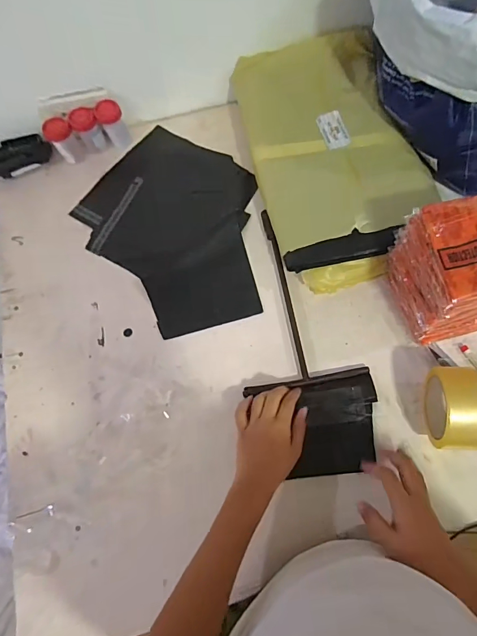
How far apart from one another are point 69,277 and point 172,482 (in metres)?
0.368

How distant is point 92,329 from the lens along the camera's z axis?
64.0 centimetres

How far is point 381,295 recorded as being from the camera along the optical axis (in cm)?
58.9

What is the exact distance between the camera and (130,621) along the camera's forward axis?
0.466m

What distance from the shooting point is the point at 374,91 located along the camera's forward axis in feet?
2.165

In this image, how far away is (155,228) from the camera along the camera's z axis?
2.394 feet

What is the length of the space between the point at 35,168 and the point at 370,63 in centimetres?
61.7

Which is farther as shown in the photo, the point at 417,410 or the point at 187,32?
the point at 187,32

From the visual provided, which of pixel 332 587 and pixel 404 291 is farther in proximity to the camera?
pixel 404 291

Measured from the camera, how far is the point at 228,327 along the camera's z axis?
1.990ft

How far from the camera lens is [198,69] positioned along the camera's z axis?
0.736 meters

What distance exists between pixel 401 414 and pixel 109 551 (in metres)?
0.422

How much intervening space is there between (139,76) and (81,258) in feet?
1.107

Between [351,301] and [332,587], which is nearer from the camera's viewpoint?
[332,587]

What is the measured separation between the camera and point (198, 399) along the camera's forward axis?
0.567 meters

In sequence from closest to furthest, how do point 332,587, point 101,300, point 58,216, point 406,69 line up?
point 332,587 < point 406,69 < point 101,300 < point 58,216

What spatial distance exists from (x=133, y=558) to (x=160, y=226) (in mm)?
517

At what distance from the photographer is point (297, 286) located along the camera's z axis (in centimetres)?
61.5

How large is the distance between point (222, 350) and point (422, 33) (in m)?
0.475

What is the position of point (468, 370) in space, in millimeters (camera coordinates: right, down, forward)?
(276, 65, 433)

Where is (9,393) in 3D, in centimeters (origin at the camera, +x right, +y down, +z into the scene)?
(-32.8, 11.3, 61.7)

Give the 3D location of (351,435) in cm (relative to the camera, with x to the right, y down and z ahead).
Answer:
(15.3, 16.0, 50.4)

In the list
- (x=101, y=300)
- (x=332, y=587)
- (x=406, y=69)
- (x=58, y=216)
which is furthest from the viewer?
(x=58, y=216)
